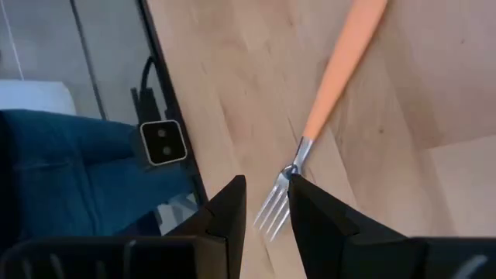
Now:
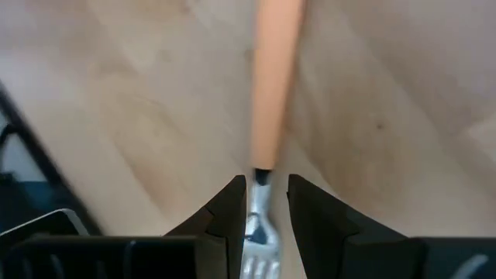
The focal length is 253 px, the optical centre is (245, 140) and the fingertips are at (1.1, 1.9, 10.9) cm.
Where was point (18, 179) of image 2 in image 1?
[153, 94]
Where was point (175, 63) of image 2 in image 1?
[273, 54]
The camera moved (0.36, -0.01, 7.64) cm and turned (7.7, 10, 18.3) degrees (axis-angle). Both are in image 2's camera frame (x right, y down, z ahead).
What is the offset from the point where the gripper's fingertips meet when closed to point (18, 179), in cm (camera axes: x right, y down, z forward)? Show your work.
Same point in image 1: (153, 94)
Lens distortion: small
With the camera's turn undone = (153, 94) rotated by (-7.7, -10, -18.3) degrees = (95, 166)
Disparity in x = 95 - 18 = 77 px
Pixels from centre = 95 - 245 = -150 px
Depth = (focal length * move right - pixels from centre * move ahead) / disparity = (253 * 0.36 - (-150) * 7.64) / 77 = (91.08 - (-1146)) / 77 = 1237.08 / 77 = 16.1 cm
Right of the camera ≈ -14.6 cm
Down from the camera ≈ 2.5 cm
From the fingertips = (right, down, depth) - fingertips = (-14.6, 2.5, 16.1) - (1.1, 1.9, 10.9) = (-15.7, 0.6, 5.2) cm
Would closing now pinch that exact spot? no
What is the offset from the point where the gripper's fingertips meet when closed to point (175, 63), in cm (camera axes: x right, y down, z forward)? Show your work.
Same point in image 1: (273, 54)
Lens distortion: small
With the camera's turn undone = (273, 54) rotated by (-7.7, -10, -18.3) degrees = (207, 92)
Disparity in x = 207 - 175 = 32 px
Pixels from centre = 207 - 245 = -38 px
Depth = (focal length * move right - pixels from centre * move ahead) / disparity = (253 * 0.36 - (-38) * 7.64) / 32 = (91.08 - (-290.32)) / 32 = 381.4 / 32 = 11.9 cm
Right of the camera = (x - centre x) * depth / focal length = (175 - 245) * 11.9 / 253 = -3.3 cm
Down from the camera = (y - centre y) * depth / focal length = (63 - 140) * 11.9 / 253 = -3.6 cm
From the fingertips = (right, down, depth) - fingertips = (-3.3, -3.6, 11.9) - (1.1, 1.9, 10.9) = (-4.4, -5.5, 1.0) cm
Would closing now pinch that exact spot? no
